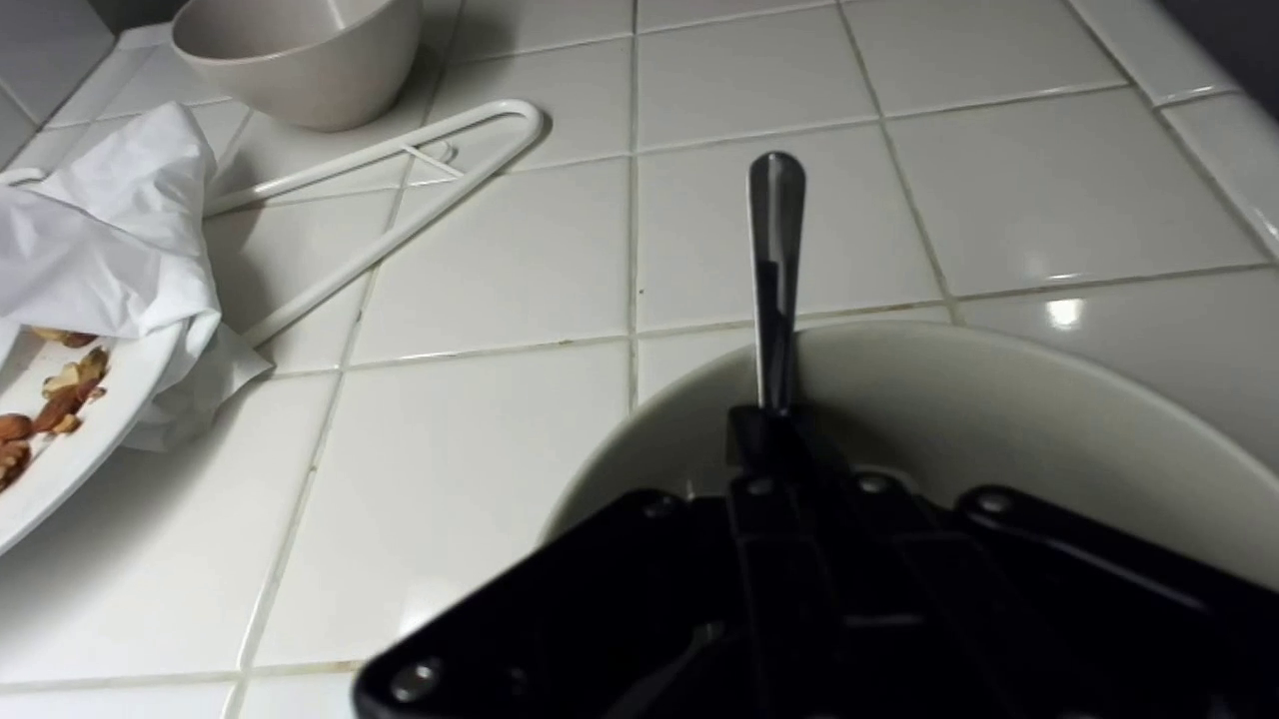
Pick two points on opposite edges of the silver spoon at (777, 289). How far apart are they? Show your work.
True size ≈ 5.9 cm
Edge pixels: (777, 152), (777, 413)
Size in pixels = 413 - 152 = 261 px
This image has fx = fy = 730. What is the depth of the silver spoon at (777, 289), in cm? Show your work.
Distance = focal length * true size / size in pixels = 730 * 5.9 / 261 = 16.5 cm
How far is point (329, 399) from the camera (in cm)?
27.1
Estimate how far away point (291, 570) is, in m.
0.229
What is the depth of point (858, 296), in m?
0.261
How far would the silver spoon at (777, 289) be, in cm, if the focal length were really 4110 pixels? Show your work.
Distance = focal length * true size / size in pixels = 4110 * 5.9 / 261 = 92.9 cm
